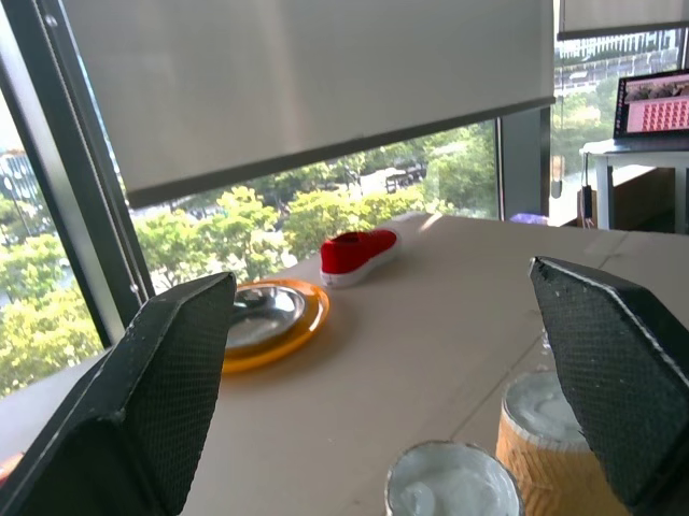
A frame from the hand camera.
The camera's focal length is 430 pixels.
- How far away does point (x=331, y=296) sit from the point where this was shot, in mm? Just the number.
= 562
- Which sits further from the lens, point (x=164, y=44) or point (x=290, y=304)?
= point (x=164, y=44)
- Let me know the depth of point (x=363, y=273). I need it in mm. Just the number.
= 607
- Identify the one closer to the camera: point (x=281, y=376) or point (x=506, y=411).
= point (x=506, y=411)
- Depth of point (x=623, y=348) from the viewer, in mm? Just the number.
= 68
